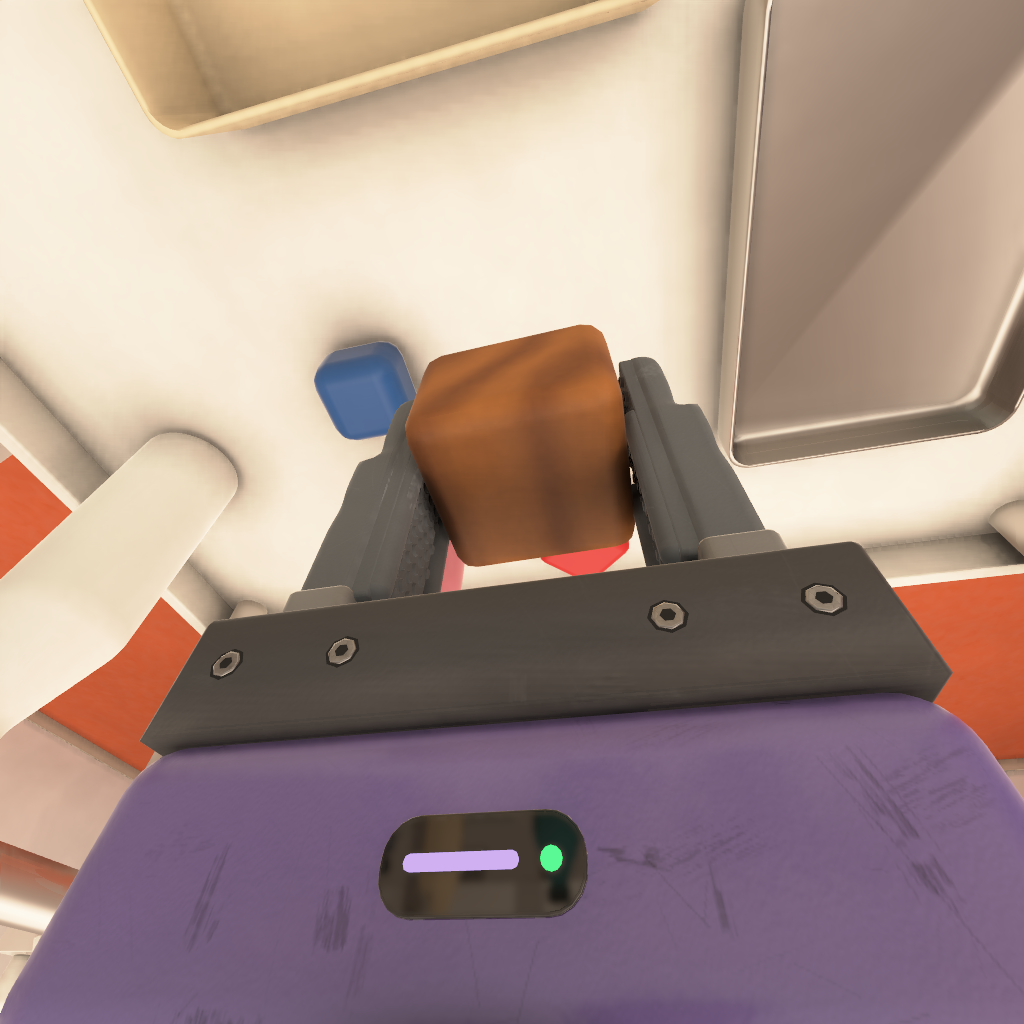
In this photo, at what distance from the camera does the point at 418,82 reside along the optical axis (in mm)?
221

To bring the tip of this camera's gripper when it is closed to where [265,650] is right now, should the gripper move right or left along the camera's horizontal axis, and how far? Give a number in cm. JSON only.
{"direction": "left", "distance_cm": 4.1}

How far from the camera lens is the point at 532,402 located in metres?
0.105

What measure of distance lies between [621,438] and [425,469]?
1.79 inches

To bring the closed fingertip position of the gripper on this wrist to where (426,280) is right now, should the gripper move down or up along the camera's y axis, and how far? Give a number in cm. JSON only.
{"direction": "up", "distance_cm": 10.1}

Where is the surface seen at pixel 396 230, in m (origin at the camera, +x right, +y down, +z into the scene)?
(-0.061, -0.148, 0.260)

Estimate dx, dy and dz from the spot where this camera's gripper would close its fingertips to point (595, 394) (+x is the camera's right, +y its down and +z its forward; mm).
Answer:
(12, 3, -48)

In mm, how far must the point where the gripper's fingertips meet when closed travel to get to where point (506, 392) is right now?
44

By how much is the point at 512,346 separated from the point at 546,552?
5.4cm

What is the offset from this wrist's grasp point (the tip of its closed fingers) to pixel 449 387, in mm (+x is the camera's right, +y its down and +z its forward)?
(-20, -2, -35)

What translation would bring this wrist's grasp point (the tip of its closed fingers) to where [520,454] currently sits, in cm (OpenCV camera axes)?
(-0.4, 1.5, -4.0)

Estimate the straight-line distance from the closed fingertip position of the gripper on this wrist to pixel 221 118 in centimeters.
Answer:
16.7

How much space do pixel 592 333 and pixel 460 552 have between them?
65 millimetres

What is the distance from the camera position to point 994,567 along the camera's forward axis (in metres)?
0.363

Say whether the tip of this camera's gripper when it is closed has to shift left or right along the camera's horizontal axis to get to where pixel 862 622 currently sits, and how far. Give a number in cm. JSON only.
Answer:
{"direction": "right", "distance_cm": 3.3}

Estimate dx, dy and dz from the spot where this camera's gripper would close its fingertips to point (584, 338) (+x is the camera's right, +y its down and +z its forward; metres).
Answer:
(0.012, -0.014, -0.032)

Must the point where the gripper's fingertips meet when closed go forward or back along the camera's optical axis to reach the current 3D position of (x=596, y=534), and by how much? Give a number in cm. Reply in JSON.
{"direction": "back", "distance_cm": 2.4}

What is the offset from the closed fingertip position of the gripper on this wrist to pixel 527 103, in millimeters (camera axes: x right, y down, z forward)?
(2, -158, 74)

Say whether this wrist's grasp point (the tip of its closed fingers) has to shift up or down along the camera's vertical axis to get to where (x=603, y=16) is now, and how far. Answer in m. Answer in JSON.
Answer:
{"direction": "up", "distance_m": 0.151}

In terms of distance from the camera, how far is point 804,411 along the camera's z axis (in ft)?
1.038
